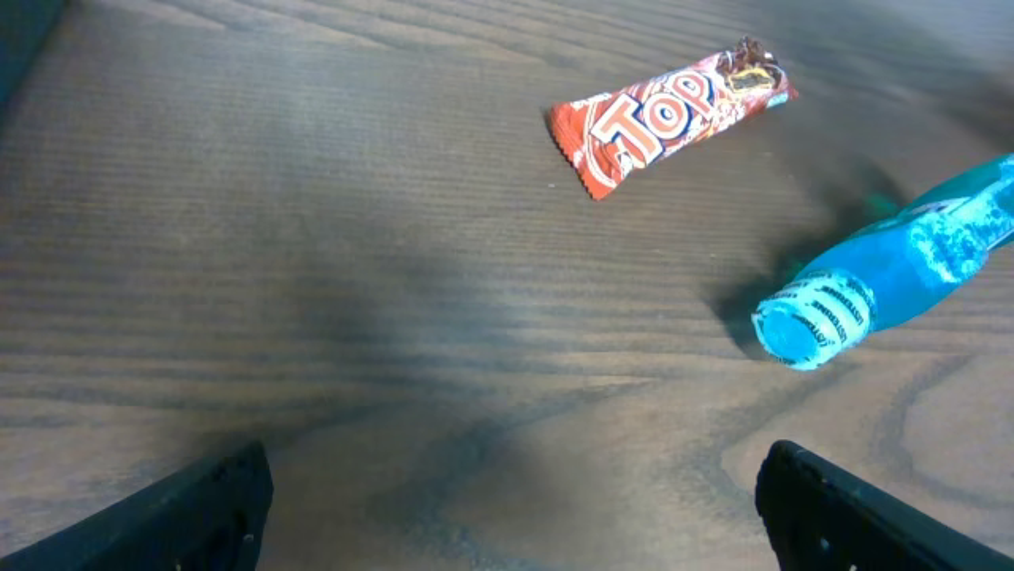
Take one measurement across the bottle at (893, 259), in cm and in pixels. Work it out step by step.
Actual size ≈ 4.3 cm
Endpoints: (873, 225), (923, 311)
Size in pixels = sqrt((923 - 873)^2 + (311 - 225)^2) = 99 px
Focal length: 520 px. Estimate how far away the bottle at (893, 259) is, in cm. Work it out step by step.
Depth = focal length * actual size / size in pixels = 520 * 4.3 / 99 = 22.6 cm
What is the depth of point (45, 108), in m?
0.197
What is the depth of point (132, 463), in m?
0.155
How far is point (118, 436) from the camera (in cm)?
15.7
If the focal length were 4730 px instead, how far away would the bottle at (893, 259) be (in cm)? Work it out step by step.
Depth = focal length * actual size / size in pixels = 4730 * 4.3 / 99 = 205.4 cm
